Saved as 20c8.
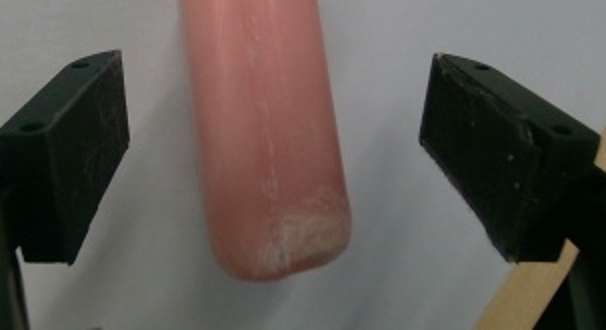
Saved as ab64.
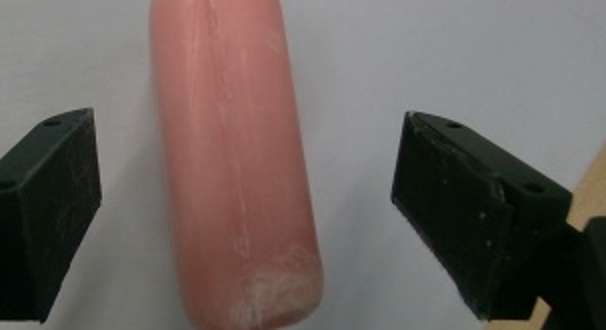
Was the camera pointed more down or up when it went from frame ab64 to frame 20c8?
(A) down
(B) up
A
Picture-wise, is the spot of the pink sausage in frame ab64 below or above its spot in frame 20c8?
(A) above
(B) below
B
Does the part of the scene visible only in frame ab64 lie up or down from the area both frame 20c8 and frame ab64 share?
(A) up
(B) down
A
